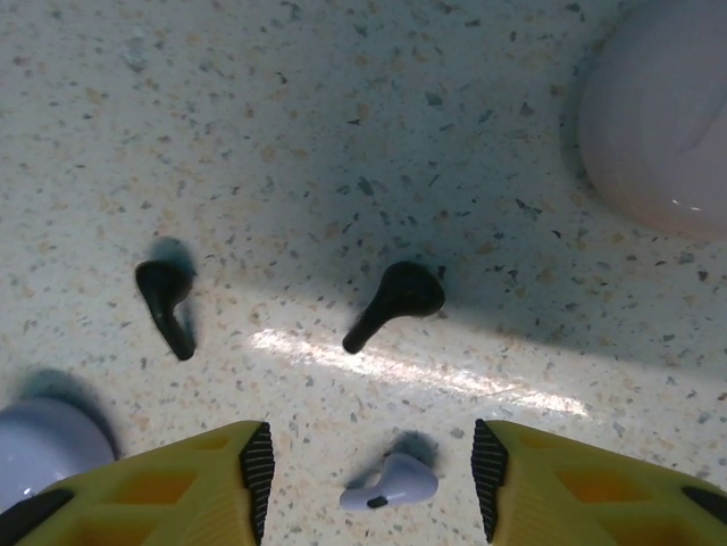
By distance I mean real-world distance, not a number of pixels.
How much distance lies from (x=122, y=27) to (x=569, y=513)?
147mm

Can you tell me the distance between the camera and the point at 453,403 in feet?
0.411

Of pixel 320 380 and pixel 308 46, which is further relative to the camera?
pixel 320 380

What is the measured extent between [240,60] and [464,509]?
14.1 centimetres

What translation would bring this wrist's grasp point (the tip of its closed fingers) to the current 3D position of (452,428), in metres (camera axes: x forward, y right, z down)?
(0.034, 0.024, 0.009)

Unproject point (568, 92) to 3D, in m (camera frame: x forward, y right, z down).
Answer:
(0.098, 0.045, -0.041)

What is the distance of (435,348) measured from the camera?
122 millimetres

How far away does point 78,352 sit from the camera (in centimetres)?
15.4

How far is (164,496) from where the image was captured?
71mm

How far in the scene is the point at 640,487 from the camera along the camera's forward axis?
6.2 cm

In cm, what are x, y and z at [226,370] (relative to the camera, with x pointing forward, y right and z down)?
(14.1, -4.4, 2.9)

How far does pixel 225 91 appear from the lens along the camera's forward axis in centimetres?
11.6

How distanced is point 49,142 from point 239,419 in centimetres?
10.3

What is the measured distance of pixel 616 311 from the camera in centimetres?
10.8

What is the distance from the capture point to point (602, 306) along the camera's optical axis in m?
0.109

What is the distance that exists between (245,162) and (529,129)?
2.86 inches

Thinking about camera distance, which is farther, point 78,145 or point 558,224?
point 78,145

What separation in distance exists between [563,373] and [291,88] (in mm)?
101

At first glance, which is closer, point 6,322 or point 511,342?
point 511,342

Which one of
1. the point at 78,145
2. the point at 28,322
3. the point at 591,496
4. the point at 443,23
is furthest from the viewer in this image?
the point at 28,322

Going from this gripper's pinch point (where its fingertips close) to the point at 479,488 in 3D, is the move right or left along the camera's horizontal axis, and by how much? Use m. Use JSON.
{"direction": "right", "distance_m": 0.022}

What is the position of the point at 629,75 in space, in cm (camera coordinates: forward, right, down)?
(8.0, 4.8, -3.7)

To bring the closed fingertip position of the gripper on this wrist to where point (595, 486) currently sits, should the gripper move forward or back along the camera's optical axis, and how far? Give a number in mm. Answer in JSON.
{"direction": "back", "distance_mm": 24}

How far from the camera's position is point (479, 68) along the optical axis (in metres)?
0.101

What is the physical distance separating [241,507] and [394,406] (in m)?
0.063

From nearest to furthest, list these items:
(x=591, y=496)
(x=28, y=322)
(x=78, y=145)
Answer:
(x=591, y=496) < (x=78, y=145) < (x=28, y=322)

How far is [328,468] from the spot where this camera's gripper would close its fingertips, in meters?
0.057
